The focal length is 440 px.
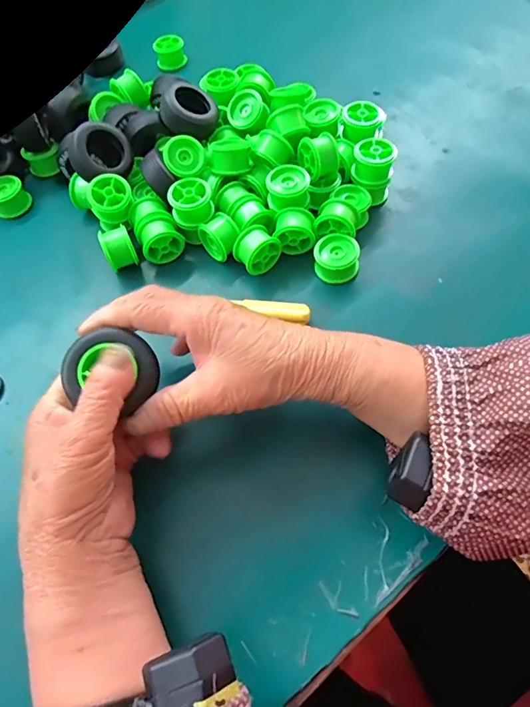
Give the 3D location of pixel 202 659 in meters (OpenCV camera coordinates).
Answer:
(-0.025, 0.120, 0.175)

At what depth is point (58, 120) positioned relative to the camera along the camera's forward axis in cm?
40.4

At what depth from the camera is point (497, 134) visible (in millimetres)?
414

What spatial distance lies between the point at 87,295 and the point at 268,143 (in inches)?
7.50

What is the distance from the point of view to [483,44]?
48.2 centimetres

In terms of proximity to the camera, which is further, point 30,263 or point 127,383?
point 30,263

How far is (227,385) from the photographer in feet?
0.748

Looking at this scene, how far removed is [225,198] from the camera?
36.4 cm

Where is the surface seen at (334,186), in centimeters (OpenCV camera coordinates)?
(5.8, -13.9, 37.0)

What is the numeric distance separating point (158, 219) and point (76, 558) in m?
0.252

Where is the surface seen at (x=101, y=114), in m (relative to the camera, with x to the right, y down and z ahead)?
(-0.149, -0.218, 0.406)

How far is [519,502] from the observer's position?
0.668 feet

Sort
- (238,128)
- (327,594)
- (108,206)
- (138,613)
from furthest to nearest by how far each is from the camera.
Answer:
(238,128)
(108,206)
(327,594)
(138,613)

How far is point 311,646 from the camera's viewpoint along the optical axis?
234mm

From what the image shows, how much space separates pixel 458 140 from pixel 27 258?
40.1 centimetres

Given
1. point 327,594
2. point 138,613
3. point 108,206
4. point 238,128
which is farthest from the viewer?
point 238,128

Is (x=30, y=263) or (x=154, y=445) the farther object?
(x=30, y=263)

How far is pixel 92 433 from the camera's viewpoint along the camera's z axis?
0.213m

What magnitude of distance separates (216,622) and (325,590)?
0.063m

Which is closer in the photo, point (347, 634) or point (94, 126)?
point (347, 634)

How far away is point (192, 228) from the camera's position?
36.0 cm

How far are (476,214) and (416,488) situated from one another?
0.270 m

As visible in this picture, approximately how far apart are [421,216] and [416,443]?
0.230 m
